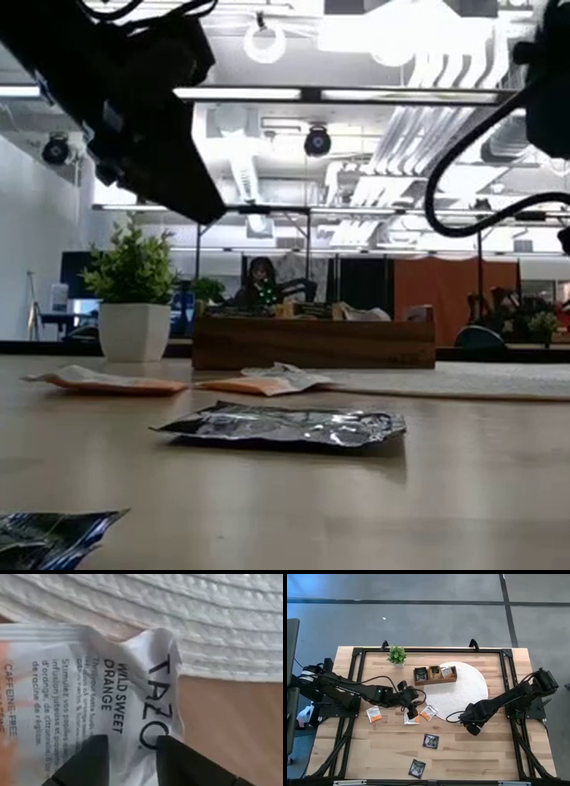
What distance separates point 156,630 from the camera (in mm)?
96

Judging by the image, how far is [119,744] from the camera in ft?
0.353

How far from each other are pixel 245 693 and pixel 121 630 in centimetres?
4.8

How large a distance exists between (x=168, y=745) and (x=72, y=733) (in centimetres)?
3.0

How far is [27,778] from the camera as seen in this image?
0.105 metres

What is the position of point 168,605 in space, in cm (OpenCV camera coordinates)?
(0.7, -2.0, 9.4)

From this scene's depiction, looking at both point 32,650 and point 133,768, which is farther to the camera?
point 133,768

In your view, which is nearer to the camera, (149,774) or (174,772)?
(174,772)

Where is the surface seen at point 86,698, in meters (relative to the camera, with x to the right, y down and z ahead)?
(-0.017, 0.006, 0.099)

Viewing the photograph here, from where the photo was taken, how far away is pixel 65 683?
0.313 feet

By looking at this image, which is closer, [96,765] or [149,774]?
[96,765]

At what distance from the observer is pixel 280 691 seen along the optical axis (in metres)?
0.118

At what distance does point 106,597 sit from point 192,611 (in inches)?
0.97

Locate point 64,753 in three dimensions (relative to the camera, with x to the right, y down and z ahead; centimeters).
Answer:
(-2.5, 2.4, 10.5)

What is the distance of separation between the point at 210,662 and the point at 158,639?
0.063ft

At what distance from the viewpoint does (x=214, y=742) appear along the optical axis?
121mm

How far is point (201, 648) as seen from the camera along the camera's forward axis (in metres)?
0.102

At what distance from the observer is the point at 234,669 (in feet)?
0.357

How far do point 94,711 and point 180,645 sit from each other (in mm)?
32

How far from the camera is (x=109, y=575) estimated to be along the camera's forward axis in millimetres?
87
